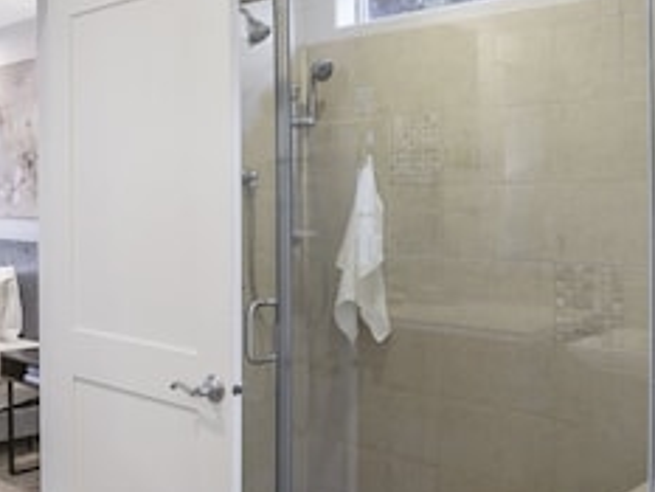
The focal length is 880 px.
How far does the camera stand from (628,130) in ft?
8.34

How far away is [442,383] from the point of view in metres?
3.23

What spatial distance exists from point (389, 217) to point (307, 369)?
57 centimetres

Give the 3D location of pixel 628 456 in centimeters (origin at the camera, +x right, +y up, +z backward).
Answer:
(76, -55, -268)

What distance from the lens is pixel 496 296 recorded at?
10.1ft

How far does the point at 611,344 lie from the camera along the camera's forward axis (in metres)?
2.80

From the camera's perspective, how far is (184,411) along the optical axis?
7.57 feet

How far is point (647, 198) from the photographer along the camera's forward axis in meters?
2.30

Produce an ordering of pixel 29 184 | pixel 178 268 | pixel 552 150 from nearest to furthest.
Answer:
1. pixel 178 268
2. pixel 552 150
3. pixel 29 184

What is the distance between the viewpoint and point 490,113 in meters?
2.97

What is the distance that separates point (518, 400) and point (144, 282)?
1.35m

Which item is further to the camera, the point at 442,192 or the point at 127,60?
the point at 442,192

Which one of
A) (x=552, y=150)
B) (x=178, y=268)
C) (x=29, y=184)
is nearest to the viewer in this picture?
(x=178, y=268)

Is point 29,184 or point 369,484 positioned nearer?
point 369,484

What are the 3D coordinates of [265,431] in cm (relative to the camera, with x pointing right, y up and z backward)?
(-21, -57, -281)

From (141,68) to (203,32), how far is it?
254mm

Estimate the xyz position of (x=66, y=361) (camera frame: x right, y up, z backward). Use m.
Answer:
(-0.80, -0.36, -2.63)

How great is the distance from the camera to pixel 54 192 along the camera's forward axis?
2639 millimetres

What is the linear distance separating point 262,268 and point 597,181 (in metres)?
0.97

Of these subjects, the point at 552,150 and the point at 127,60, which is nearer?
the point at 127,60

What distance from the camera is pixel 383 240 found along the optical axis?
10.0 feet

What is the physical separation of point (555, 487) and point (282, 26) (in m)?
1.65

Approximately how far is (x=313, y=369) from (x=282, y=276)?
18.4 inches
